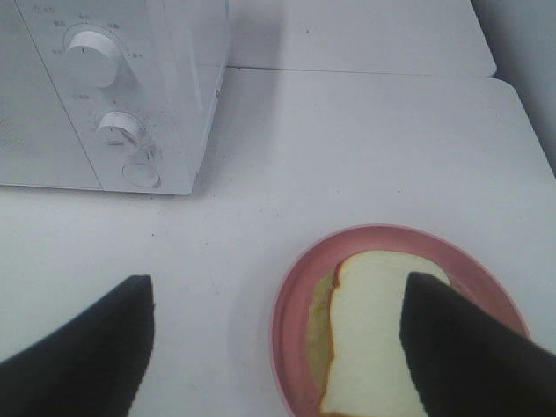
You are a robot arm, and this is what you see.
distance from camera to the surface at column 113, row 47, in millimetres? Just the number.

315

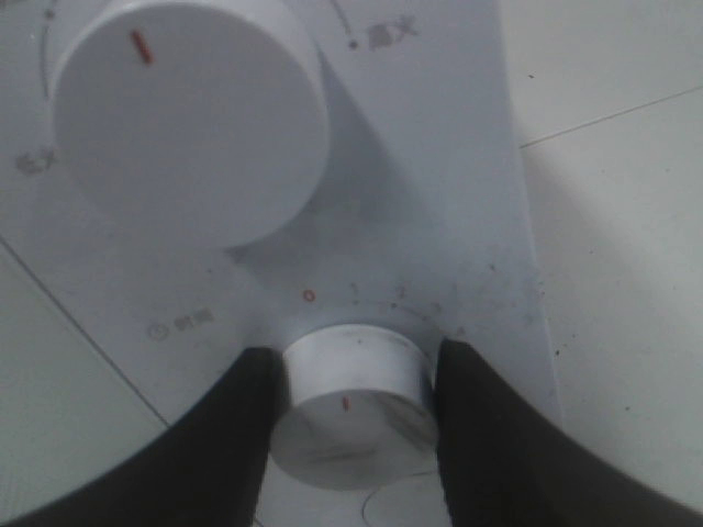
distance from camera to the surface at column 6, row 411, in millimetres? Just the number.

127

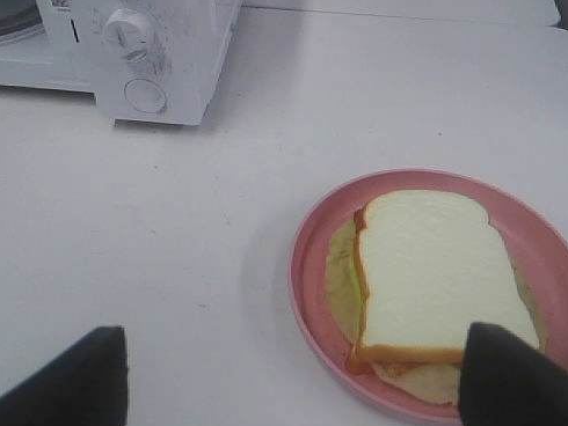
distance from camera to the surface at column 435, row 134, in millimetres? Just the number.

551

